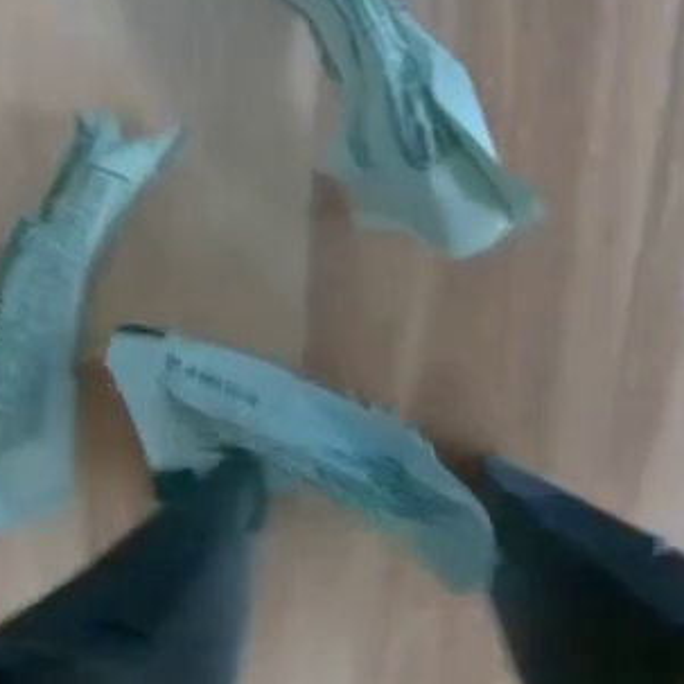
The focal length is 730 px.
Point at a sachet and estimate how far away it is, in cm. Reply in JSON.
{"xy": [244, 402], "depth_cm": 9.3}
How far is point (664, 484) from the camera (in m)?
0.10
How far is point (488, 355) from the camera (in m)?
0.10
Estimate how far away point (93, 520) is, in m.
0.11
